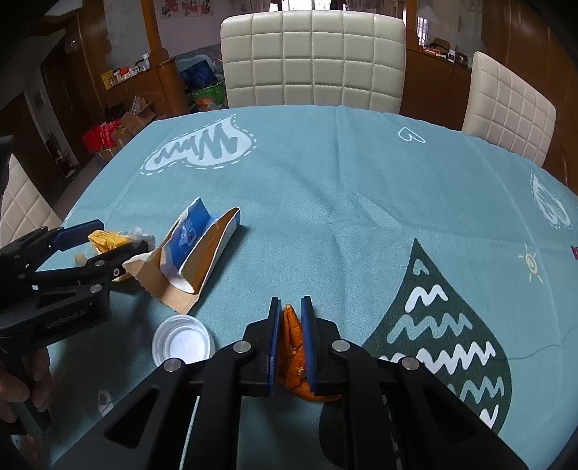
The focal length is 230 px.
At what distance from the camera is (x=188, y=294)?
137 mm

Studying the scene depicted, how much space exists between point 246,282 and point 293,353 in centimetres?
5.9

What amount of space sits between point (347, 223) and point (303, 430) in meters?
0.14

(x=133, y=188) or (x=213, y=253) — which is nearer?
(x=213, y=253)

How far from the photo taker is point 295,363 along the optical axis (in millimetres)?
97

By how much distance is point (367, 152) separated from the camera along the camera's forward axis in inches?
9.12

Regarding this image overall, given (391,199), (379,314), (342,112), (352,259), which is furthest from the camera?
(342,112)

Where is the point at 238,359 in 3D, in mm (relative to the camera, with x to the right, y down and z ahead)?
(-18, 43, 69)

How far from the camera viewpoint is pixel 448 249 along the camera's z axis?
0.487 feet

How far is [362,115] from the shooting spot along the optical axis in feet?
1.00

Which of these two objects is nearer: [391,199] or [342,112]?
[391,199]

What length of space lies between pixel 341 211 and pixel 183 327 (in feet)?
0.47

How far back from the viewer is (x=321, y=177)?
0.20 m

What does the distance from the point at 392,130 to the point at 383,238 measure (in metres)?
0.20

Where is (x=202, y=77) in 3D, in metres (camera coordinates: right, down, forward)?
(-0.953, -1.765, 1.926)

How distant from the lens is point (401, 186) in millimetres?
195

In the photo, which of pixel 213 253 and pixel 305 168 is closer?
pixel 213 253

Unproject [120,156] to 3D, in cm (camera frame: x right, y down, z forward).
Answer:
(-30.1, -14.4, 30.1)

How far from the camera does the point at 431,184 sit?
19.7 cm

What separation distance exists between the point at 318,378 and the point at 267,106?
1.265 ft

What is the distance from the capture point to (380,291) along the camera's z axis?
5.27 inches

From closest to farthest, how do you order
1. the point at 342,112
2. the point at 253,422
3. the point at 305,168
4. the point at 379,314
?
the point at 253,422 < the point at 379,314 < the point at 305,168 < the point at 342,112

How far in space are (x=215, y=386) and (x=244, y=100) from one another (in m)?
0.53
